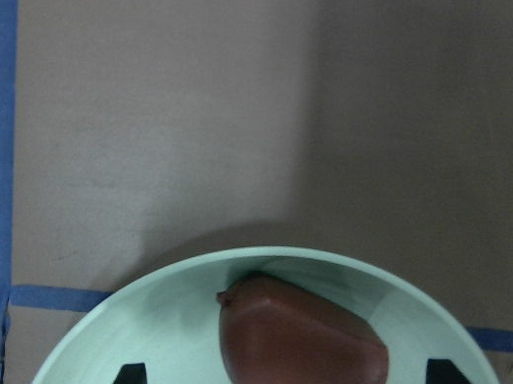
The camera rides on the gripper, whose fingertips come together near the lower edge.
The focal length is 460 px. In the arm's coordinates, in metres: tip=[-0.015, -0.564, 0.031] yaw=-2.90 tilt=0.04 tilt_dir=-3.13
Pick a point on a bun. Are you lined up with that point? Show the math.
Bun: at (303, 365)
Going straight down, the gripper lands at: (283, 374)
Gap right in the image: about 0.007 m
Gap up in the image: about 0.007 m
Image right, in the arm's axes = (cos(yaw), sin(yaw)) = (cos(-2.90), sin(-2.90)) = (-0.971, -0.239)
Image up, in the arm's axes = (-sin(yaw), cos(yaw)) = (0.239, -0.971)
Move = gap right * image right + gap up * image up = 0.007 * (-0.971, -0.239) + 0.007 * (0.239, -0.971) = (-0.005, -0.008) m
New position = tip + move = (-0.015, -0.564) + (-0.005, -0.008) = (-0.020, -0.572) m
Length of the move = sqrt((-0.005)^2 + (-0.008)^2) = 0.009 m
Lined up (within 0.02 m)? 0.009 < 0.02, so yes
